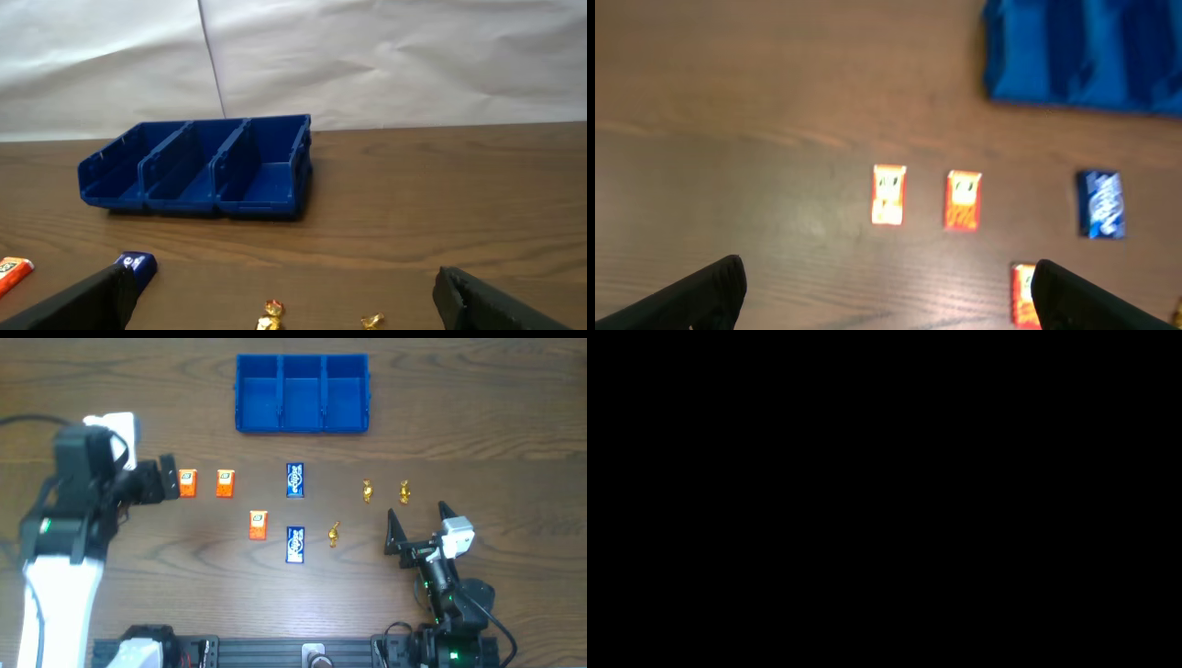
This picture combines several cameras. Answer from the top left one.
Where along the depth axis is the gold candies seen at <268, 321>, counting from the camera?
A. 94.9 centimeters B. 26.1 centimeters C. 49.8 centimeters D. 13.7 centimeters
B
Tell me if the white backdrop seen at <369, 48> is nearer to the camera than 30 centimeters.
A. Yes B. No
B
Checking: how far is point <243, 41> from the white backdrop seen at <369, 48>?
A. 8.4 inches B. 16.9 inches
A
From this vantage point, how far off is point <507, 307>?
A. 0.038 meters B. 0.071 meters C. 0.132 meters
B
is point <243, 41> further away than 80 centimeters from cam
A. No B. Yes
A
